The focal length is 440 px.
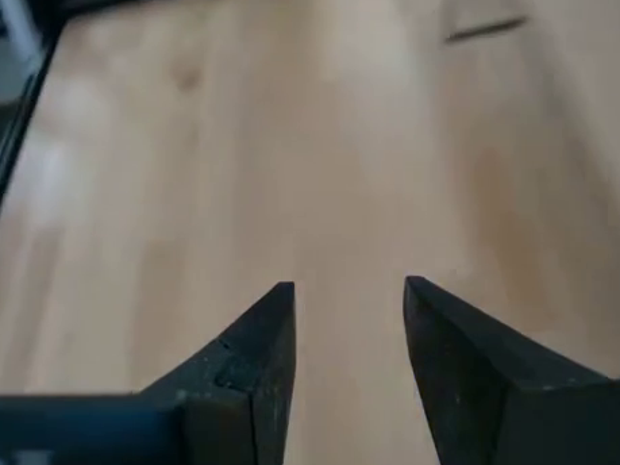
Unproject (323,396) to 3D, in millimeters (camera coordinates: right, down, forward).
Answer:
(9, 114, 308)

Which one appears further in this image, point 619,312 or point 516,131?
point 516,131

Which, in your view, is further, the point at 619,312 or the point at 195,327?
the point at 195,327

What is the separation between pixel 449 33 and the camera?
45.9 cm

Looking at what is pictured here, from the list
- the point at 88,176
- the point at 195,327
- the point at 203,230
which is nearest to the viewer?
the point at 195,327

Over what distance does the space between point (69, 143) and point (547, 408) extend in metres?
0.559

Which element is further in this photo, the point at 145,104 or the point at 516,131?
the point at 145,104

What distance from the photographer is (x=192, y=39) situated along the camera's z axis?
1.812ft

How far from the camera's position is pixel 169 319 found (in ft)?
1.192

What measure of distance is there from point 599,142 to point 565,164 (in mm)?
34

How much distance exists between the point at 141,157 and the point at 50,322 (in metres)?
0.186

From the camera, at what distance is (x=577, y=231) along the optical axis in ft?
1.073

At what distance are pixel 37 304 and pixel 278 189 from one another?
24.6 cm

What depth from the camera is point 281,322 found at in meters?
0.082

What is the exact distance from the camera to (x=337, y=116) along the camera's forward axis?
43.5 centimetres

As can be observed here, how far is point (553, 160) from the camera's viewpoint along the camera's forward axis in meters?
0.360

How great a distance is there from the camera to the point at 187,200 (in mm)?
423

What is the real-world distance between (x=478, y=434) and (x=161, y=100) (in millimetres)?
514

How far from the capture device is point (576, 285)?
12.16 inches

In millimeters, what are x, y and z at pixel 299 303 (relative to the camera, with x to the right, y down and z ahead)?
(-9, 55, 347)

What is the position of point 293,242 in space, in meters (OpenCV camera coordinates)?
(-0.014, 0.009, 0.374)

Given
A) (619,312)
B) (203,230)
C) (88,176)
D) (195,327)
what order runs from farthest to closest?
(88,176) → (203,230) → (195,327) → (619,312)

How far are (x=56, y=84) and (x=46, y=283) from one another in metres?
0.303
